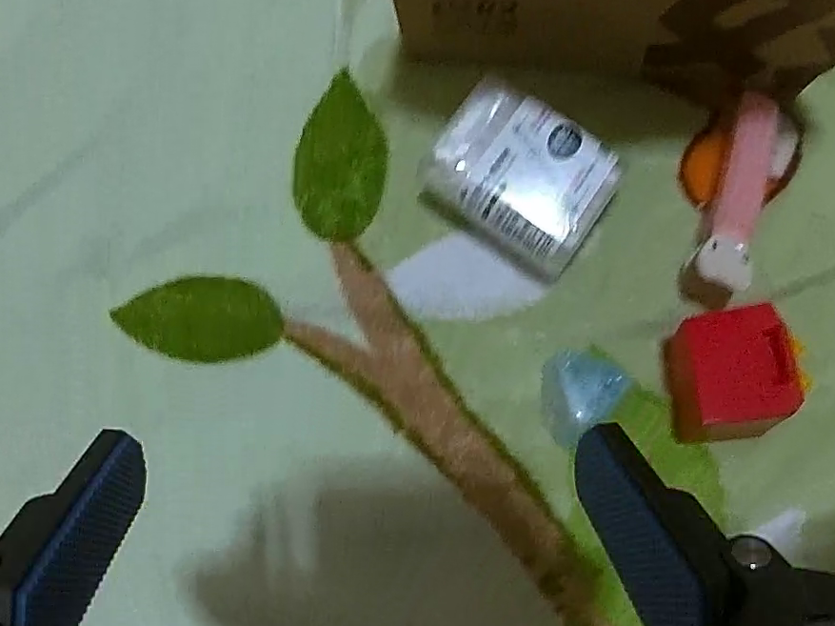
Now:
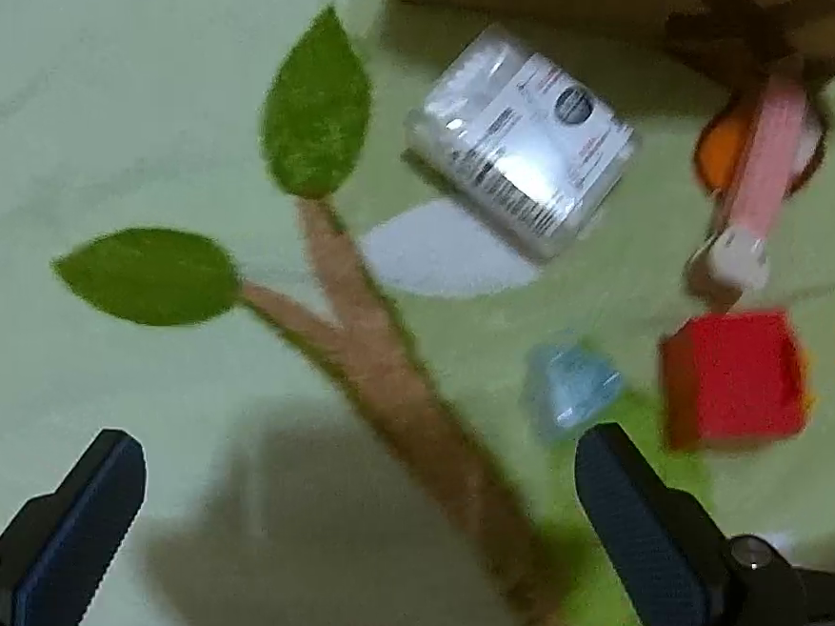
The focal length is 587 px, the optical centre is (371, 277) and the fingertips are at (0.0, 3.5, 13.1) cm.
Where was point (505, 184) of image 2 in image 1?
[509, 214]
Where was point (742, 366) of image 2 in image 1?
[736, 358]
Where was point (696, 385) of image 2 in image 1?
[695, 379]
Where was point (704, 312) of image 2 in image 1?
[698, 312]
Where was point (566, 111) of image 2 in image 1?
[558, 146]
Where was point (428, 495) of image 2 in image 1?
[460, 497]
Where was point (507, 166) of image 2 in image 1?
[510, 198]
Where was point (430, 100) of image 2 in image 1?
[439, 146]
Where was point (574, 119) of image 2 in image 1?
[565, 152]
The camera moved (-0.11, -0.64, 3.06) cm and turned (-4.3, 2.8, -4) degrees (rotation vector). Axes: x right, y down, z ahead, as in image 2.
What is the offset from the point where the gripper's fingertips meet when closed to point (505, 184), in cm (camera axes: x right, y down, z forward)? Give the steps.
Same point in image 1: (509, 214)
Lens distortion: small
Corrected for the turn = (509, 214) rotated by (4.3, -2.8, 4) degrees = (486, 179)
Shift in x = 486 − 505 = -19 px
Pixels from centre = 486 − 371 = 115 px
Depth = (focal length × move right − pixels from centre × move ahead) / shift = (587 × (-0.11) − 115 × 3.06) / (-19) = (-64.57 − 351.9) / (-19) = -416.47 / (-19) = 21.9 cm
Right of the camera ≈ 5.1 cm
Down from the camera ≈ -3.6 cm
Offset = (right, down, depth) − fingertips = (5.1, -3.6, 21.9) − (0.0, 3.5, 13.1) = (5.1, -7.1, 8.8) cm
Between the fingers? no
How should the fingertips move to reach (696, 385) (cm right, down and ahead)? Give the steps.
Same point in image 1: (695, 379)
Lens distortion: large, but it mostly cancels out here
Corrected for the turn = (695, 379) rotated by (4.3, -2.8, 4) degrees = (649, 353)
Shift in x = 649 − 696 = -47 px
Pixels from centre = 649 − 371 = 278 px
Depth = (focal length × move right − pixels from centre × move ahead) / shift = (587 × (-0.11) − 278 × 3.06) / (-47) = (-64.57 − 850.68) / (-47) = -915.25 / (-47) = 19.5 cm
Right of the camera ≈ 12.3 cm
Down from the camera ≈ 4.1 cm
Offset = (right, down, depth) − fingertips = (12.3, 4.1, 19.5) − (0.0, 3.5, 13.1) = (12.3, 0.6, 6.4) cm
Between the fingers? no
